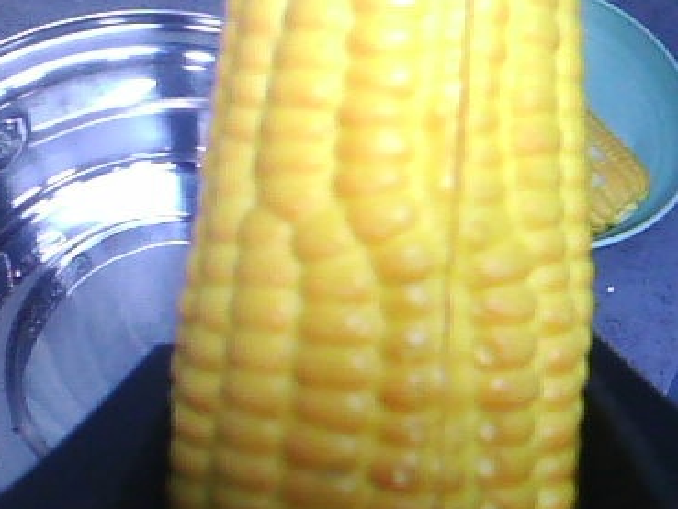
How much distance separates the camera from the surface at (390, 52)? Tell me briefly.
That's 0.085 m.
Is distance camera to the surface at (519, 486) smaller than 0.17 m? Write 1 for yes and 0 for no.
1
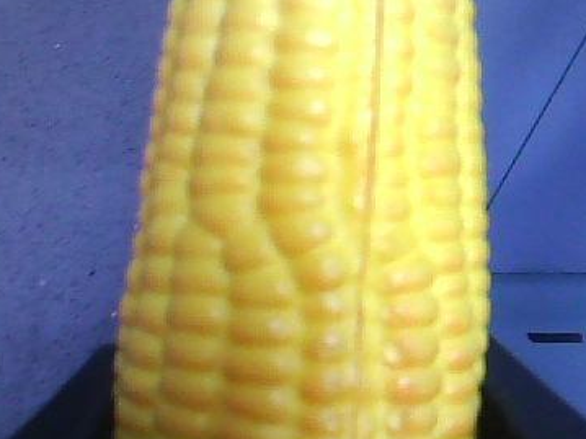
How much distance separates the camera from the surface at (8, 209)? Tell me briefly.
That's 0.552 m.
Is distance camera to the surface at (562, 252) smaller than 1 m? Write 1 for yes and 0 for no.
0
